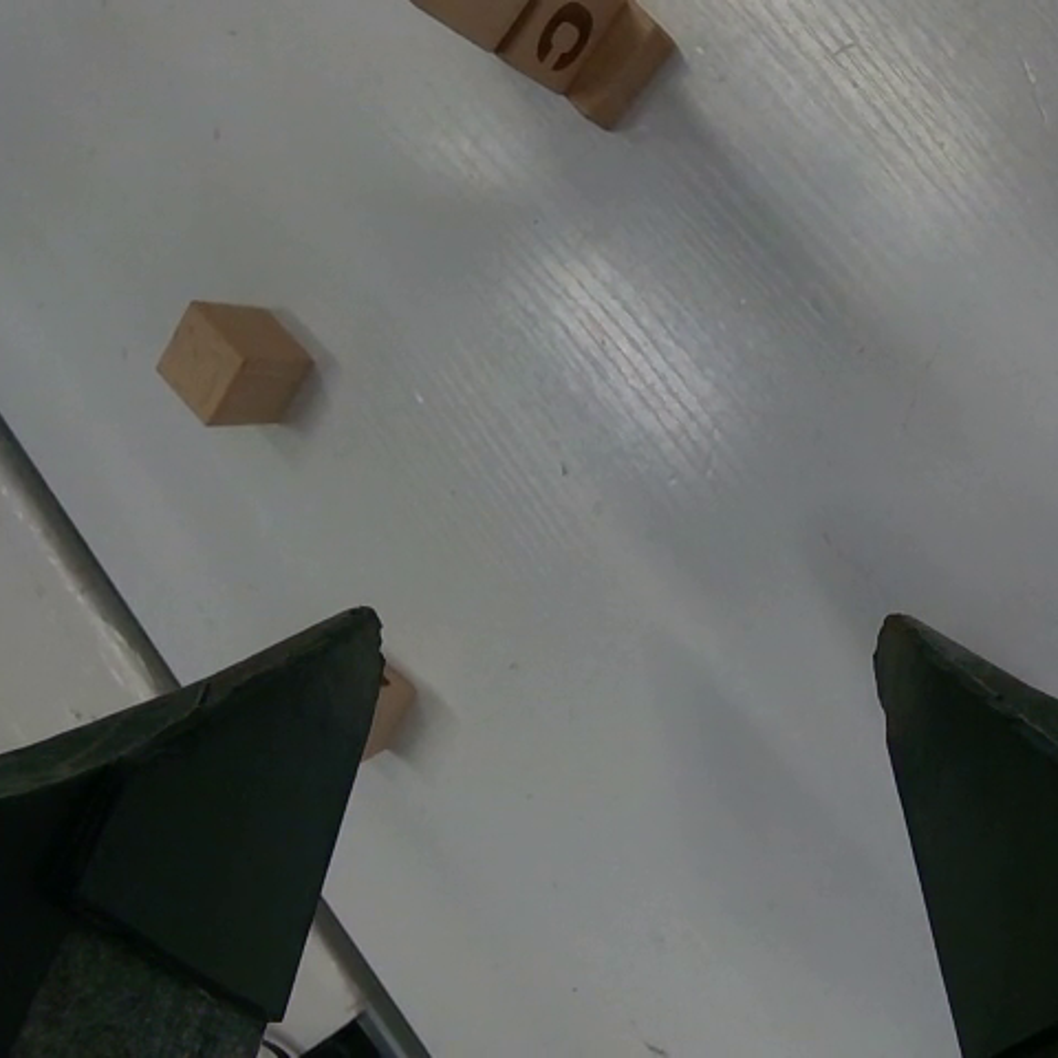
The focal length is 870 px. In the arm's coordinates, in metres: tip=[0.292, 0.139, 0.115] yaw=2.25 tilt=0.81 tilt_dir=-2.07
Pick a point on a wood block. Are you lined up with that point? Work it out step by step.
Wood block: at (635, 45)
Going straight down, the gripper lands at: (780, 542)
Offset right in the image ≈ -0.038 m
Offset up in the image ≈ 0.132 m
Image right, in the arm's axes = (cos(yaw), sin(yaw)) = (cos(2.25), sin(2.25)) = (-0.628, 0.778)
Image up, in the arm's axes = (-sin(yaw), cos(yaw)) = (-0.778, -0.628)
Move = offset right × image right + offset up × image up = -0.038 × (-0.628, 0.778) + 0.132 × (-0.778, -0.628) = (-0.079, -0.112) m
Goal = tip + move = (0.292, 0.139) + (-0.079, -0.112) = (0.213, 0.027) m
Distance to move = √((-0.079)² + (-0.112)²) = 0.137 m
Lined up (within 0.02 m)? 0.137 ≥ 0.02, so no
